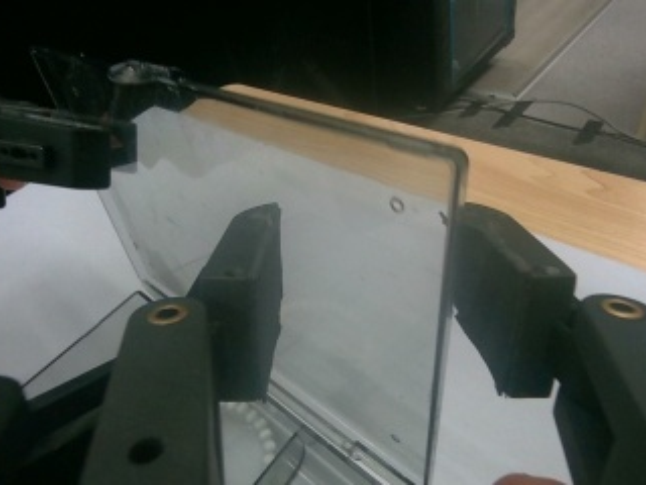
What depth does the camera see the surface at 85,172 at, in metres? The depth is 0.170 metres.
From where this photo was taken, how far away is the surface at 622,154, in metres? Around 1.258 metres.
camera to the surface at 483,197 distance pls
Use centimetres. Its depth is about 33.1 centimetres.
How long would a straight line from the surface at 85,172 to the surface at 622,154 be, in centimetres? My estimate is 147.9 centimetres.
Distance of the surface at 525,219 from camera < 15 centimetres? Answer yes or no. No
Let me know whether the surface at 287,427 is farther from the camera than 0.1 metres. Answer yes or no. Yes
